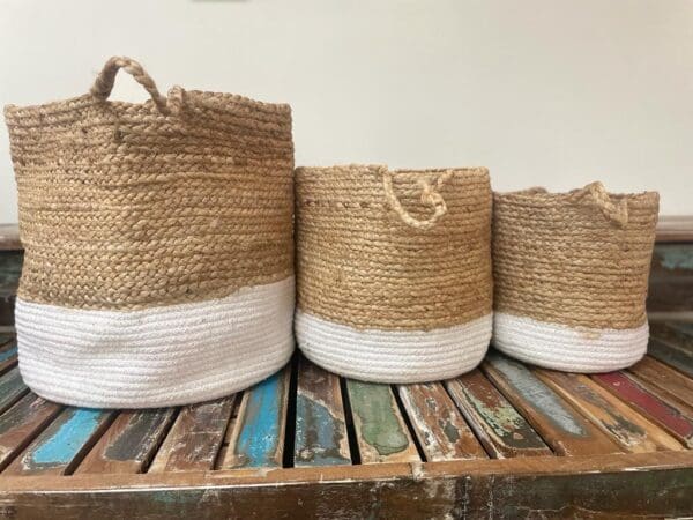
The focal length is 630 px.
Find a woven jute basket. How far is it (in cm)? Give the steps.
Position in the image: (394, 272)
Edge pixels: (375, 165), (412, 380)
Size in the image = sqrt((412 - 375)**2 + (380 - 165)**2) = 218 px
Real size ~ 25.8 cm
Depth = focal length * real size / size in the image = 630 * 25.8 / 218 = 74.6 cm
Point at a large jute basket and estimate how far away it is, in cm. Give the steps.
Position in the image: (154, 245)
Edge pixels: (147, 405), (150, 79)
Size in the image = sqrt((150 - 147)**2 + (405 - 79)**2) = 326 px
Real size ~ 34.9 cm
Depth = focal length * real size / size in the image = 630 * 34.9 / 326 = 67.4 cm
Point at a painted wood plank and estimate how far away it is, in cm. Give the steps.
Position in the image: (609, 413)
Edge pixels: (537, 369), (682, 448)
Size in the image = sqrt((682 - 537)**2 + (448 - 369)**2) = 165 px
Real size ~ 17.8 cm
Depth = focal length * real size / size in the image = 630 * 17.8 / 165 = 68.0 cm
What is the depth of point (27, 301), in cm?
70.3
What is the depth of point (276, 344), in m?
0.772
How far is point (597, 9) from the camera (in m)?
1.012
